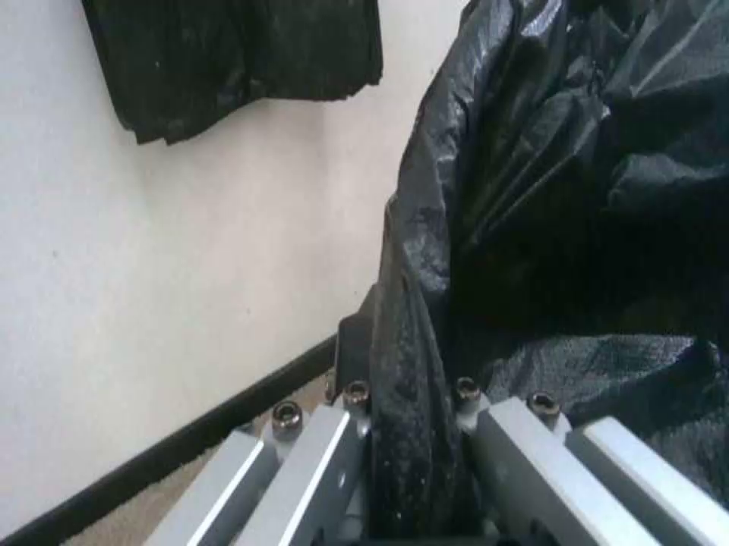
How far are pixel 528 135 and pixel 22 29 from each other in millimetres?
447

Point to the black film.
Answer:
(414, 425)

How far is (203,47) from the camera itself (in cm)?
39.6

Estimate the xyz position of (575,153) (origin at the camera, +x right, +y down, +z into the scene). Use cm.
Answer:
(8.9, -3.9, 15.4)

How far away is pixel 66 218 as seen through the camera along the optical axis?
1.368 feet

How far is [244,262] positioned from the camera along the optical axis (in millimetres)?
565

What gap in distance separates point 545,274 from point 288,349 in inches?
21.99

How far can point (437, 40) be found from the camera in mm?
600

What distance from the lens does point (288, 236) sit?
591 mm

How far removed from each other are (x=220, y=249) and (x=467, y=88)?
1.555 feet

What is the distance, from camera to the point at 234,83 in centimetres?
43.8

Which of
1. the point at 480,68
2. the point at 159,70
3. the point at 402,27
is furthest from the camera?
the point at 402,27

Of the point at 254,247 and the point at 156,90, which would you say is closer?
the point at 156,90

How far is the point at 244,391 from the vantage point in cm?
65.5

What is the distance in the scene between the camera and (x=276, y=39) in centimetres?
41.3

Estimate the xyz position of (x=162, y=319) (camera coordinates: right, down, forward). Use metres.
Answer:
(-0.285, 0.046, 0.525)

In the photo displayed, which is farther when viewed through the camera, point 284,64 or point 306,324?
point 306,324

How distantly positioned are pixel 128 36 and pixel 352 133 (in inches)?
12.49
